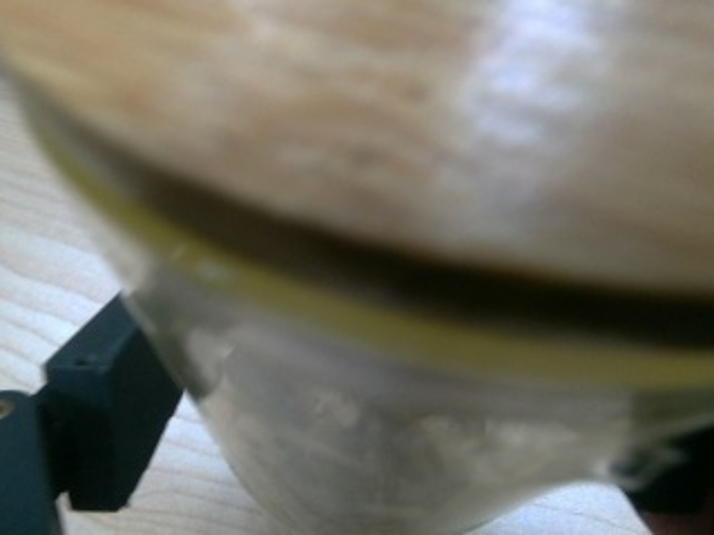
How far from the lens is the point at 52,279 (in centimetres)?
18.6

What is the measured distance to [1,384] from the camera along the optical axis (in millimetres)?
161

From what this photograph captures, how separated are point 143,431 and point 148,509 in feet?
0.309

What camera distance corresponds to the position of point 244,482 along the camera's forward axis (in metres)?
0.148

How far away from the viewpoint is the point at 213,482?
14.9 centimetres

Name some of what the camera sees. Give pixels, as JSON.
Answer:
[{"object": "jar", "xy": [427, 224]}]

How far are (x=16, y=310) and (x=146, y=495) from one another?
0.298 feet

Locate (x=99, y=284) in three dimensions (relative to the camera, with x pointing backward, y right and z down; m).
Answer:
(-0.186, -0.103, 0.007)

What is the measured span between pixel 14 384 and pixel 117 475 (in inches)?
5.21

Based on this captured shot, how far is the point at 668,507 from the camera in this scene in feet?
0.228

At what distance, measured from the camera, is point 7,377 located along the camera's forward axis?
16.2cm

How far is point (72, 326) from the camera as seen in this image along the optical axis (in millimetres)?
175

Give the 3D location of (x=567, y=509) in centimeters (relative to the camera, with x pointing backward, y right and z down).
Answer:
(-15.3, 6.4, 7.4)

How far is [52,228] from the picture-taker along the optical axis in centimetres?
20.0
